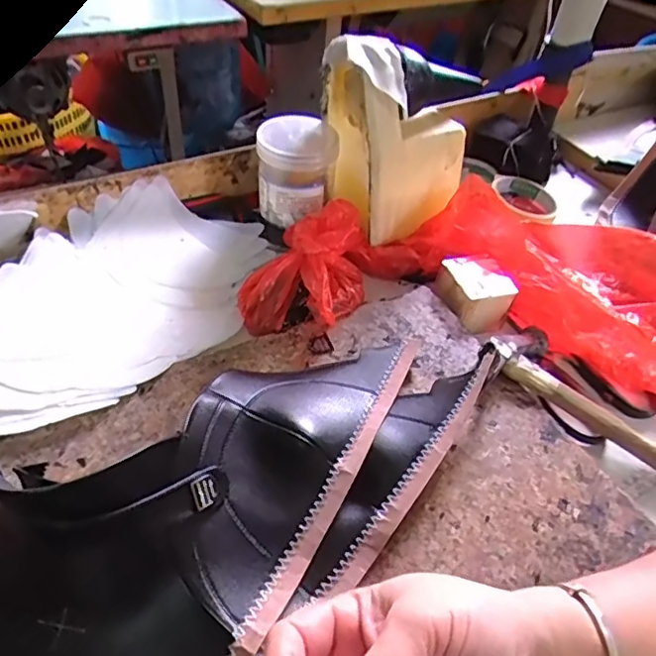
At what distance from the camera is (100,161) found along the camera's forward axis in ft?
6.926

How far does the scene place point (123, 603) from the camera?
32.9cm

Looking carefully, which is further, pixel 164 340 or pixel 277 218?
pixel 277 218

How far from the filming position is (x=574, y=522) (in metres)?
0.403

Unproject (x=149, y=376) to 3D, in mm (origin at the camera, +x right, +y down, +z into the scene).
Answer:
(-147, 40, 468)

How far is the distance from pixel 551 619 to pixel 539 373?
27.9 cm

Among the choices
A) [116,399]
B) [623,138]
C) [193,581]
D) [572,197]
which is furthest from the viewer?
[623,138]

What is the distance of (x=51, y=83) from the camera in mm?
1493

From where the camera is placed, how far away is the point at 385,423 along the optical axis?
1.416ft

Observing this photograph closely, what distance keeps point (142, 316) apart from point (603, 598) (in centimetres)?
43.0

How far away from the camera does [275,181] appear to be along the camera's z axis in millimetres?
621

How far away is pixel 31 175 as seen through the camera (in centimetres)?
187.6

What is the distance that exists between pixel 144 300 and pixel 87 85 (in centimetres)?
168.0

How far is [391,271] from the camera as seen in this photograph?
61.8 cm

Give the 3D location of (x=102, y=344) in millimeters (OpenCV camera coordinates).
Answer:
(-198, 14, 500)

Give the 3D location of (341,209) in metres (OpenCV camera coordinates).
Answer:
(0.014, -0.124, 0.598)

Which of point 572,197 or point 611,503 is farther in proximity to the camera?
point 572,197

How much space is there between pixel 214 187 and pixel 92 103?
151.8 cm

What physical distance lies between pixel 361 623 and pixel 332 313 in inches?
12.24

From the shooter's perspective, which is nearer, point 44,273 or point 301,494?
point 301,494

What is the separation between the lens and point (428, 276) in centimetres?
60.6

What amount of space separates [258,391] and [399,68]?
1.143 feet

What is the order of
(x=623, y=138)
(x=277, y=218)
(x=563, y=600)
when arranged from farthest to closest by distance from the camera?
(x=623, y=138)
(x=277, y=218)
(x=563, y=600)
